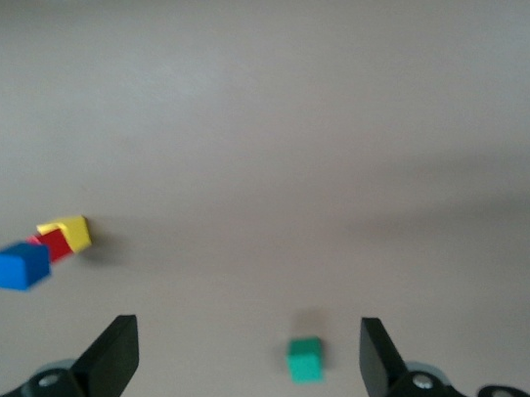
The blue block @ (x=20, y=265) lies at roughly 49.5 centimeters from the camera.
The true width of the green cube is 5.4 centimeters.
